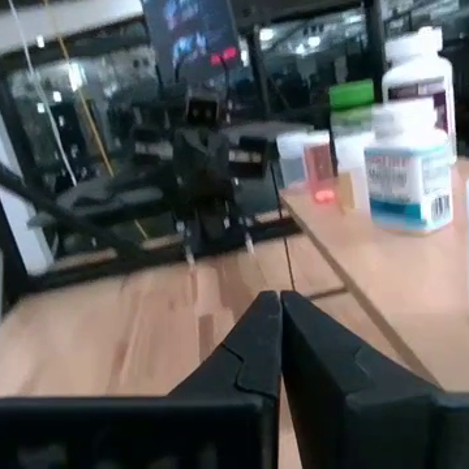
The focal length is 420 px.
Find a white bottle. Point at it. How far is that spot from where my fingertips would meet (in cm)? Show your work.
Where the fingertips would meet: pixel (285, 309), depth ~ 10.9 cm
White bottle: pixel (420, 76), depth ~ 41.2 cm
Forward = object depth - fingertip depth = 41.2 - 10.9 = 30.3 cm
Right of the fingertips ~ 16.2 cm
Down from the fingertips ~ -17.6 cm
Straight-line distance = sqrt(forward**2 + right**2 + down**2) = sqrt(30.3**2 + 16.2**2 + (-17.6)**2) = 38.6 cm
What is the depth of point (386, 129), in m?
0.28
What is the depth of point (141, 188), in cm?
124.4
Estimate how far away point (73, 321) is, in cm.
62.5
